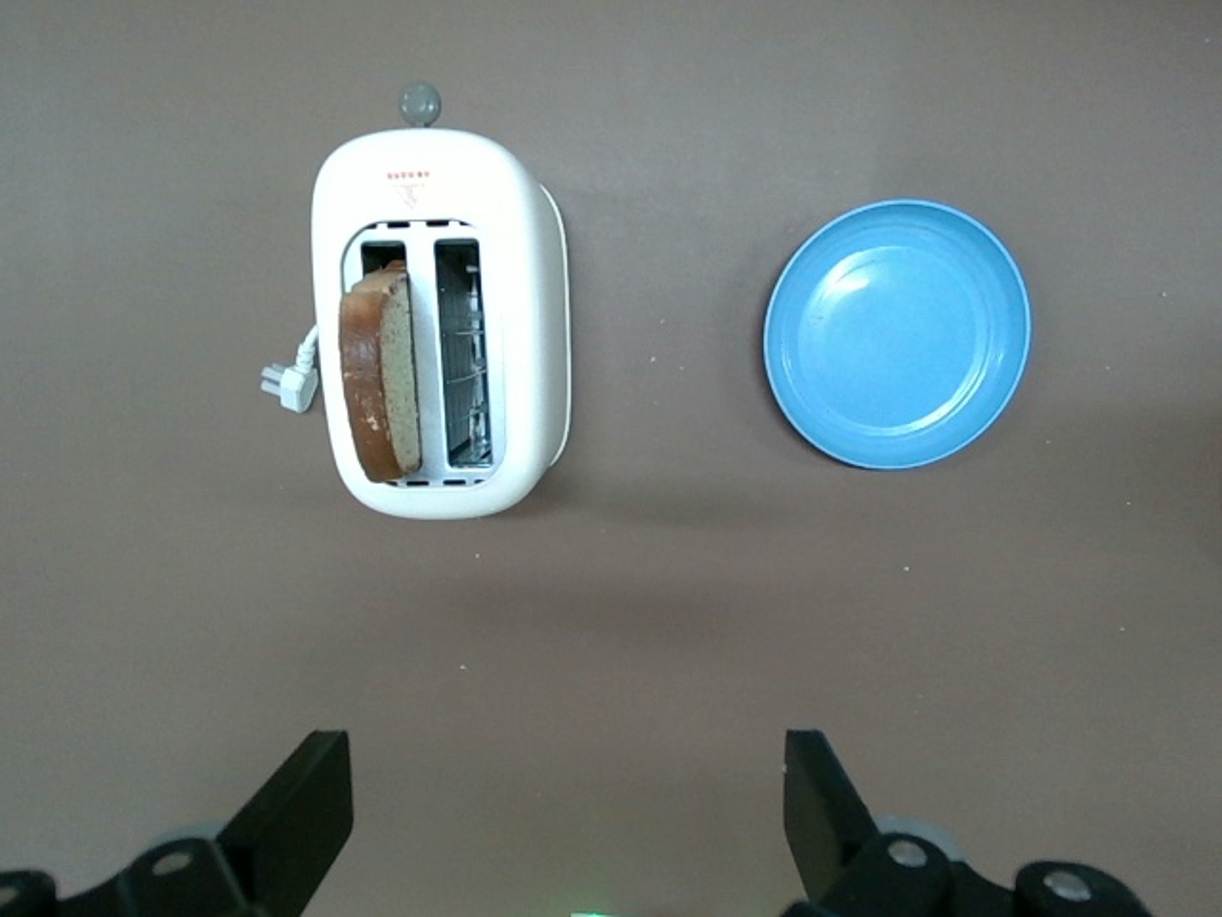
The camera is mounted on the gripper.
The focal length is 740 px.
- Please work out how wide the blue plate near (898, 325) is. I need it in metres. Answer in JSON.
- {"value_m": 0.20}
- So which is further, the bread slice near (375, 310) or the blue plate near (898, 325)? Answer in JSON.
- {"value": "blue plate"}
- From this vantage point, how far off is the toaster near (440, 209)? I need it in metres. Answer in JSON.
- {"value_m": 0.40}
